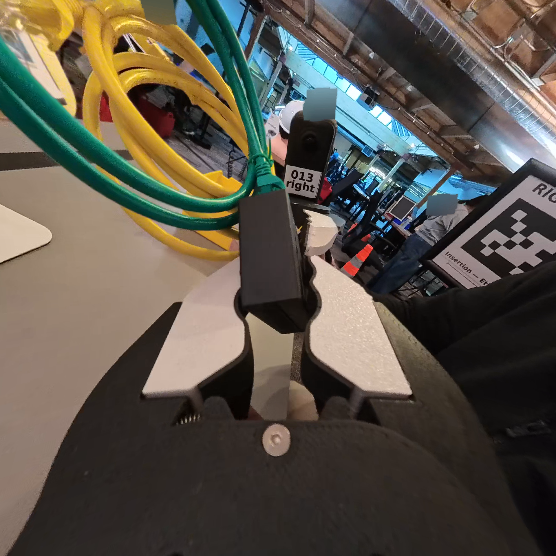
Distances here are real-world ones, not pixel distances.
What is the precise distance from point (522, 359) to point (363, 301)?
0.298 metres

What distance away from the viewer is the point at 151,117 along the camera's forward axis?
9.497ft

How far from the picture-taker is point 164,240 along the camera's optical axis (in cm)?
12.5

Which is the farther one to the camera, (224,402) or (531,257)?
(531,257)

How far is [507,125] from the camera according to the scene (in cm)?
339.6

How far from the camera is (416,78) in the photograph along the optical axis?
11.120ft

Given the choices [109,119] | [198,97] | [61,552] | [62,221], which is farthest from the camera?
[109,119]

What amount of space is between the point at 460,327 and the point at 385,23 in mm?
4554

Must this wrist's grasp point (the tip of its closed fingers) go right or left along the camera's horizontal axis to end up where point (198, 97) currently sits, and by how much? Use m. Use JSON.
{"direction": "left", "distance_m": 0.051}

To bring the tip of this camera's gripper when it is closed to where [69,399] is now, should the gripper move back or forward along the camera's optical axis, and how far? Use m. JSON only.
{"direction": "forward", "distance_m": 0.081}

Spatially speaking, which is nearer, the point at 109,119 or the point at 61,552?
the point at 61,552

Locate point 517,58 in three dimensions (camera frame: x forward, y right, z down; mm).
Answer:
(3063, 3139, -2880)

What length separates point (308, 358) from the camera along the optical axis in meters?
0.072

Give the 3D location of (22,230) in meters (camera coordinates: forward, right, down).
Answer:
(0.321, -0.351, -0.066)

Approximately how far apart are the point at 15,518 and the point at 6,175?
18.59 inches

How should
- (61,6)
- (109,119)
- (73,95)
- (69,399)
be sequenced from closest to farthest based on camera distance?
(61,6) < (69,399) < (73,95) < (109,119)

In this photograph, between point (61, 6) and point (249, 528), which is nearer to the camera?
point (249, 528)

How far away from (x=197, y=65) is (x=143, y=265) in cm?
33.0

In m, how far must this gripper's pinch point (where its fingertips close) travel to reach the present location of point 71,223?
0.416

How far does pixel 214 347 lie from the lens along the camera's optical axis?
7.4 centimetres

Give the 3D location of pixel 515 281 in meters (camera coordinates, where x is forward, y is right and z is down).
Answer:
(0.332, 0.337, 0.005)

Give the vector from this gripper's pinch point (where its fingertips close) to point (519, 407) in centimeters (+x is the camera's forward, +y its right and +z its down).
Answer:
(8.9, 24.0, 13.9)

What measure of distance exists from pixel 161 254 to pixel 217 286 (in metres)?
0.393

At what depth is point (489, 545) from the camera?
37 millimetres

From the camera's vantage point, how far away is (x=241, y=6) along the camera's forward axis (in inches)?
192.84

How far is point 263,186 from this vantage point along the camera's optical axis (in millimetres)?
119
